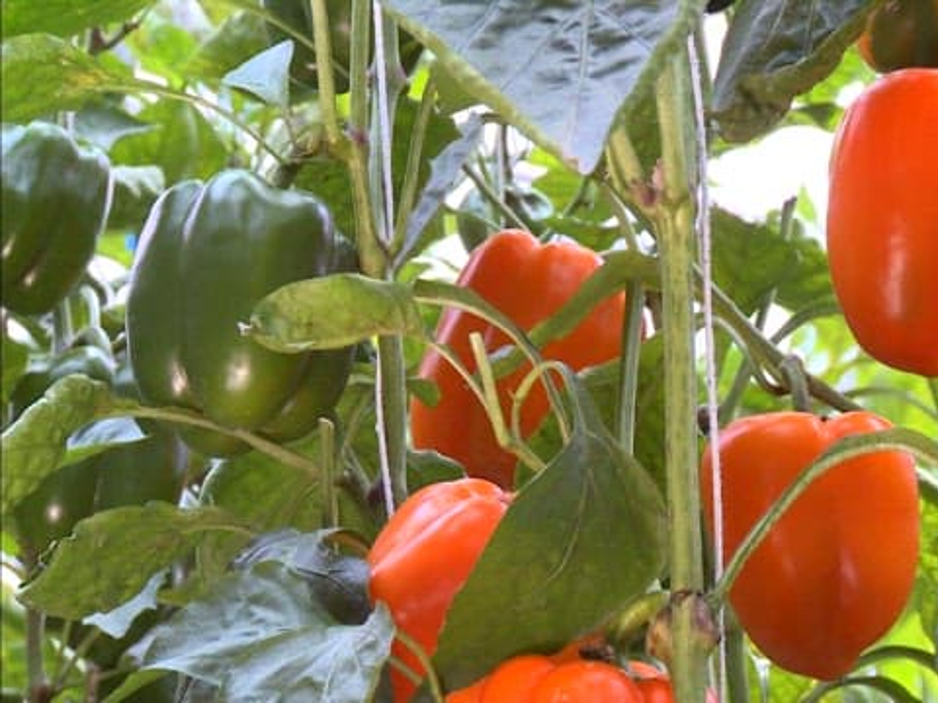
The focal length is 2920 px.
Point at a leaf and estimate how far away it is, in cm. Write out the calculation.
Pixel: (559, 555)
Opposite edges: (454, 684), (634, 461)
Span in pixels = √((634 − 454)² + (684 − 461)²) = 287 px
Actual span ≈ 8.0 cm
Distance = focal length × actual span ÷ span in pixels = 2920 × 8.0 ÷ 287 = 81.4 cm
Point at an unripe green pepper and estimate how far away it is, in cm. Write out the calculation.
Pixel: (221, 293)
Opposite edges: (223, 172), (239, 452)
Span in pixels = √((239 − 223)² + (452 − 172)²) = 280 px
Actual span ≈ 9.1 cm
Distance = focal length × actual span ÷ span in pixels = 2920 × 9.1 ÷ 280 = 94.9 cm
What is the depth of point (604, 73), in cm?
70.8
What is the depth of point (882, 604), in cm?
97.2
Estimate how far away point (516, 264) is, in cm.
110.0
